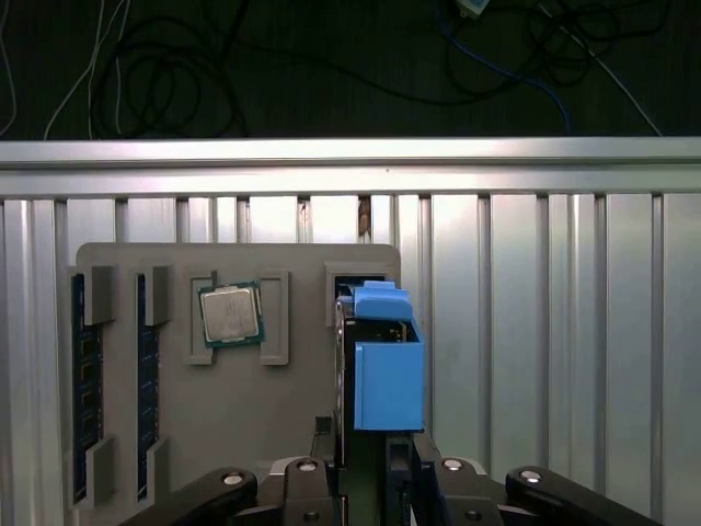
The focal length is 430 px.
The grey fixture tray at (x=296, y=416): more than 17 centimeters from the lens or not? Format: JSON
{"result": true}

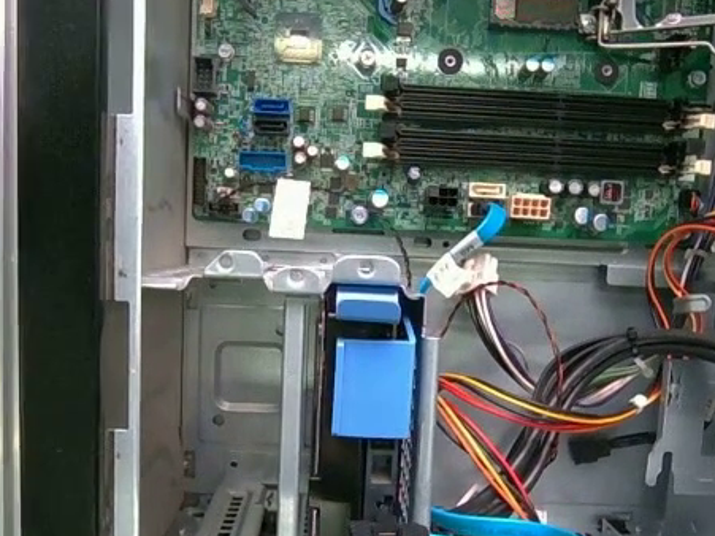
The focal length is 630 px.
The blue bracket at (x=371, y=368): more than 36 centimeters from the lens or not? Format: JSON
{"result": false}

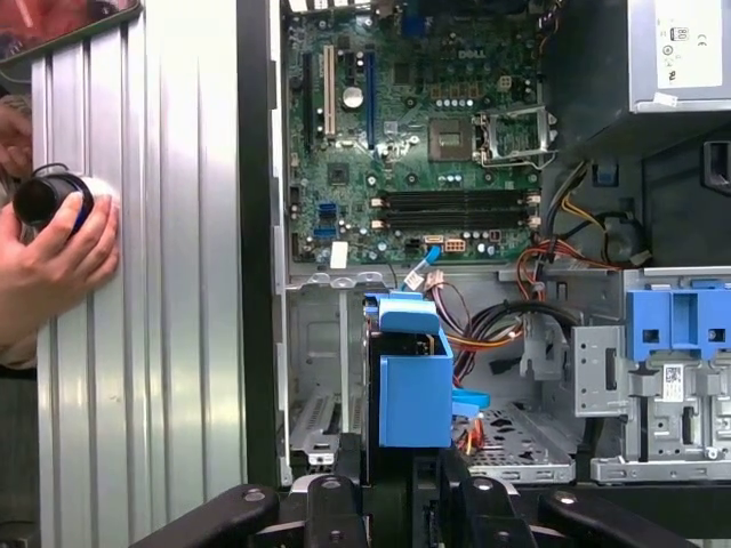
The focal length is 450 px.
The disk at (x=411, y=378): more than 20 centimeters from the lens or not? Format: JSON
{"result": false}

